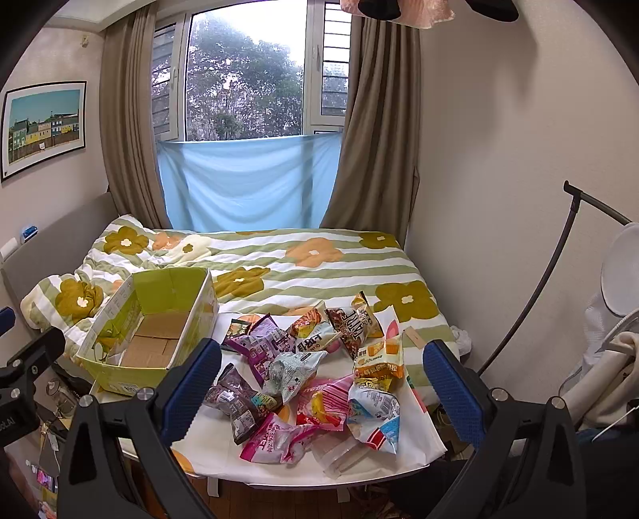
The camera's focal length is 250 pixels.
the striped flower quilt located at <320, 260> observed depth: 118.7 centimeters
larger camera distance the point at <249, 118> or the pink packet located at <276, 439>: The point at <249, 118>
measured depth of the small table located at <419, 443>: 28.4 centimeters
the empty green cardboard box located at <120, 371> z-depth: 28.0 centimeters
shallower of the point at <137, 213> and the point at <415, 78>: The point at <415, 78>
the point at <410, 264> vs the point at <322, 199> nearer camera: The point at <410, 264>
